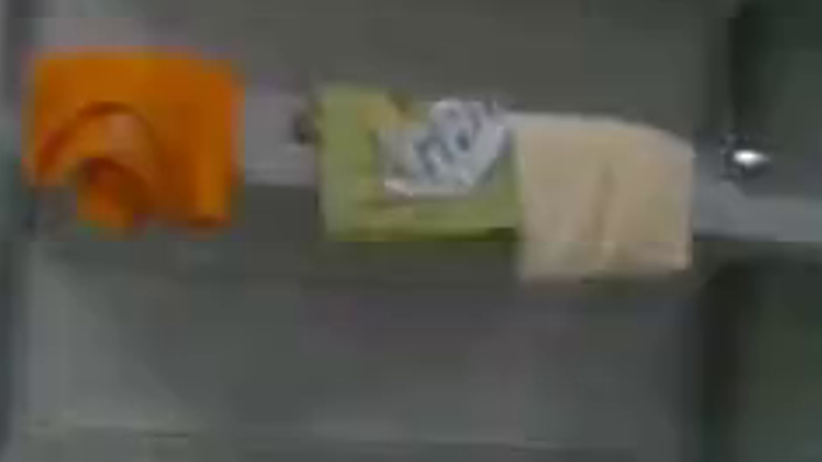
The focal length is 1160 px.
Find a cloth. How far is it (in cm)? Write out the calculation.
Pixel: (127, 110)
Endpoints: (26, 141), (236, 141)
Apparent size = 236 - 26 = 210 px
True size: about 18.1 cm
Distance from the camera = focal length * true size / apparent size = 1160 * 18.1 / 210 = 100.0 cm
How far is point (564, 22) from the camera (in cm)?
152.2
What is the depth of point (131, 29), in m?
1.383
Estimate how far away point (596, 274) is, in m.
1.145
